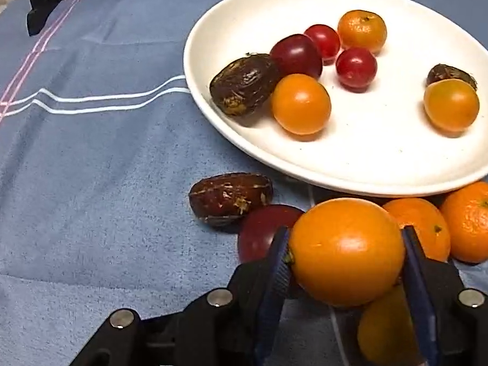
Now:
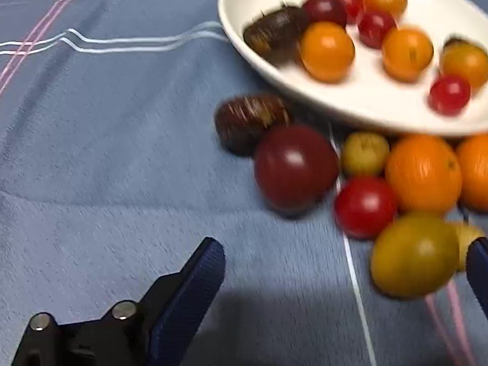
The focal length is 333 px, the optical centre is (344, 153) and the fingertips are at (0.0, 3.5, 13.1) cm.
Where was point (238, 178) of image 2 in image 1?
[219, 255]
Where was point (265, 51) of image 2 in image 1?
[236, 111]
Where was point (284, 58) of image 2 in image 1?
[257, 116]
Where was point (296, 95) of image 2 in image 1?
[271, 165]
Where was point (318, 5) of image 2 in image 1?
[288, 50]
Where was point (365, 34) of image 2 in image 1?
[343, 74]
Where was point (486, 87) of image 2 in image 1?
[475, 124]
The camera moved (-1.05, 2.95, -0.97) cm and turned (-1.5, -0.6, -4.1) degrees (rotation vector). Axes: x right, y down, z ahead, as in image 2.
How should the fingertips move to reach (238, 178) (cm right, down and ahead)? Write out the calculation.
Match in image 1: (219, 255)
Lens distortion: too large to triangulate
Estimated depth ≈ 16.7 cm
Right of the camera ≈ -5.6 cm
Down from the camera ≈ 1.3 cm
From the fingertips = (right, down, depth) − fingertips = (-5.6, 1.3, 16.7) − (0.0, 3.5, 13.1) = (-5.6, -2.2, 3.6) cm
Is that point where the fingertips would close? no
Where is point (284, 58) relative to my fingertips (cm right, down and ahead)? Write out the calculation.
Match in image 1: (257, 116)
Lens distortion: small
With the camera's turn undone = (257, 116) rotated by (1.5, 0.6, 4.1) degrees = (264, 101)
Parallax in y = 101 − 58 = 43 px
Pixels from centre = 101 − 153 = -52 px
Depth = (focal length × move down − pixels from centre × move ahead) ÷ parallax = (333 × 2.95 − (-52) × (-0.97)) ÷ 43 = (982.35 − 50.44) ÷ 43 = 931.91 ÷ 43 = 21.7 cm
Right of the camera ≈ -4.1 cm
Down from the camera ≈ -6.5 cm
From the fingertips = (right, down, depth) − fingertips = (-4.1, -6.5, 21.7) − (0.0, 3.5, 13.1) = (-4.1, -10.0, 8.6) cm
Is that point where the fingertips would close? no
